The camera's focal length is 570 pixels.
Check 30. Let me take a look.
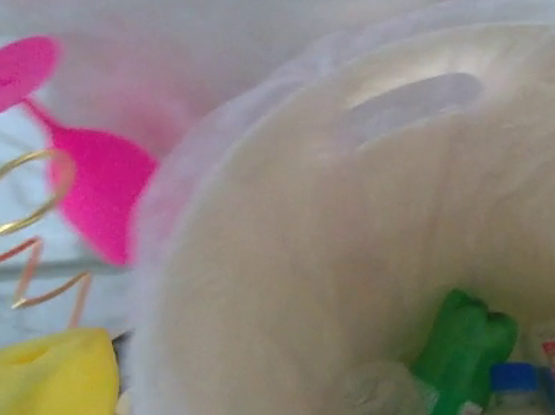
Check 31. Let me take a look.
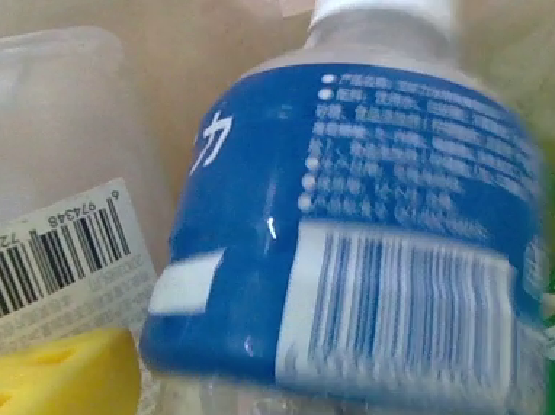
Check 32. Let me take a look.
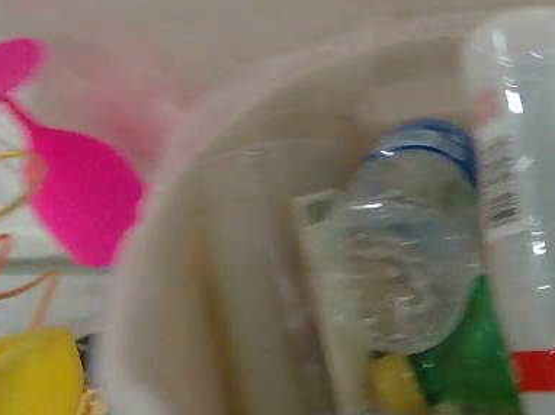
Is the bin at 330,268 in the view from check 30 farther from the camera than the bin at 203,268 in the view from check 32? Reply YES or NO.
YES
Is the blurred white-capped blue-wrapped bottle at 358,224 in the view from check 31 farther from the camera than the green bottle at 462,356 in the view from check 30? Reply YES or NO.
NO
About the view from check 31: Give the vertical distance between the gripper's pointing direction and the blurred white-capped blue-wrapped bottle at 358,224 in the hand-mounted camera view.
up: 3 cm
